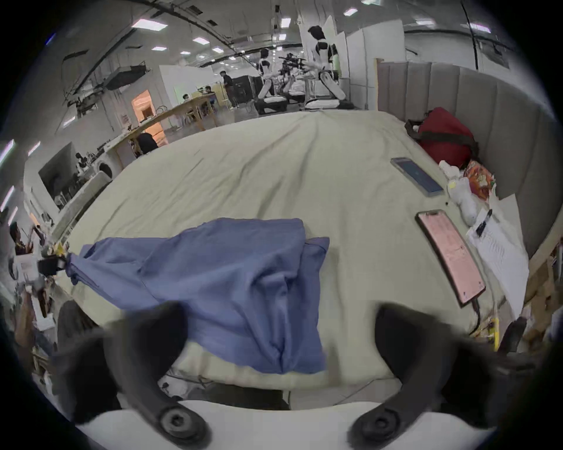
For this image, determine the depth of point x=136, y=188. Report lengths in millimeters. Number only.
550

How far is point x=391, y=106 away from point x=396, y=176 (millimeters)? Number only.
676

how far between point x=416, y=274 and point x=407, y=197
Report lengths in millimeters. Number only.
191

